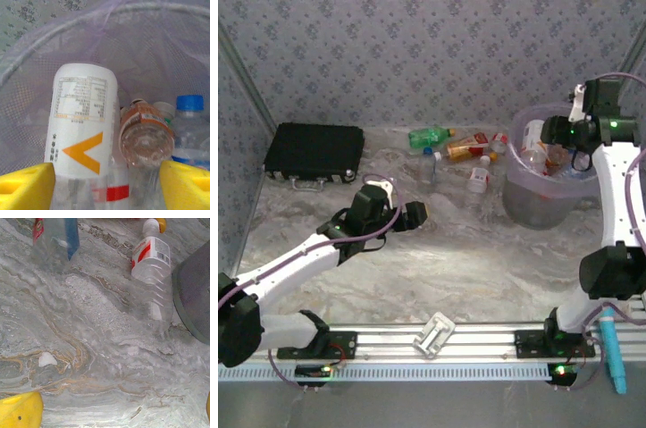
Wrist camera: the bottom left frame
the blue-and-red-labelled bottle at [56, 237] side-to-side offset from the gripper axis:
Left: 3.2 inches.
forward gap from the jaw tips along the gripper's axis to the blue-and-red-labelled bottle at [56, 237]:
7.2 inches.
